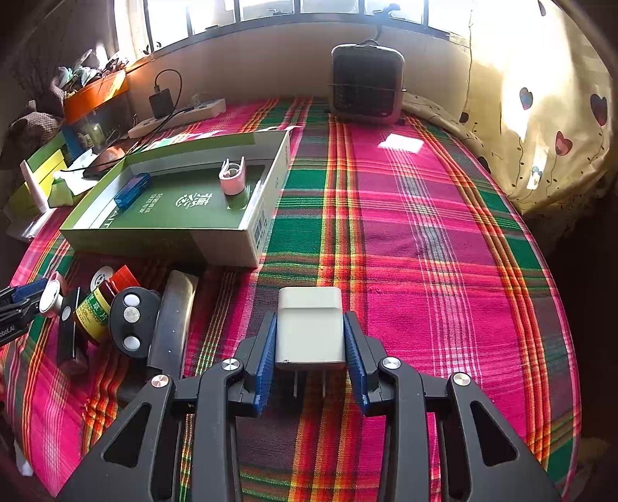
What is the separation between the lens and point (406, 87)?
398 mm

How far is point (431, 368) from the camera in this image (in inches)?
4.22

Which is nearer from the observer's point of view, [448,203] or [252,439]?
[252,439]

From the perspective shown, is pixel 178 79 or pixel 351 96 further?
pixel 178 79

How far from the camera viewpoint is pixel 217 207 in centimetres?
19.6

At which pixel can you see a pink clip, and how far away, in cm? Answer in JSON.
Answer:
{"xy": [232, 178], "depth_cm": 19.3}

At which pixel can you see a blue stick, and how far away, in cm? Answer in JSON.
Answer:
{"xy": [132, 189], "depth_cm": 21.3}

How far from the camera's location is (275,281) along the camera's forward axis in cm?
14.7

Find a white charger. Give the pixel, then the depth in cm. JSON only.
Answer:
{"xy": [310, 328], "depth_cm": 10.9}

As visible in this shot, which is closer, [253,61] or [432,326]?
[432,326]

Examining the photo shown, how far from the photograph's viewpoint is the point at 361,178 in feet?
0.714

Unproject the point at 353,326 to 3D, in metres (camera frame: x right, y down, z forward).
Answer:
(0.021, 0.031, 0.104)

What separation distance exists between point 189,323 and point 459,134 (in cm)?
47.3

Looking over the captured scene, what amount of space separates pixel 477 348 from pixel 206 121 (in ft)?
1.726

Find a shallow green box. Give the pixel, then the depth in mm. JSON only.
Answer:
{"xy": [247, 239], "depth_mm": 133}

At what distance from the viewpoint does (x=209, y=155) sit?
9.36 inches

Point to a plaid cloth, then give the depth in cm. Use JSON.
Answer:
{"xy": [425, 216], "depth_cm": 18.1}

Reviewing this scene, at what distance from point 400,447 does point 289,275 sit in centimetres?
11.9

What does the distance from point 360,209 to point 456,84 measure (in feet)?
1.531

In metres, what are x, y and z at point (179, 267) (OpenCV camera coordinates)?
(-0.093, 0.006, 0.156)

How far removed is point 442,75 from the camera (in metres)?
0.347

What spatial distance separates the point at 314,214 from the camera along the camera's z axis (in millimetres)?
186
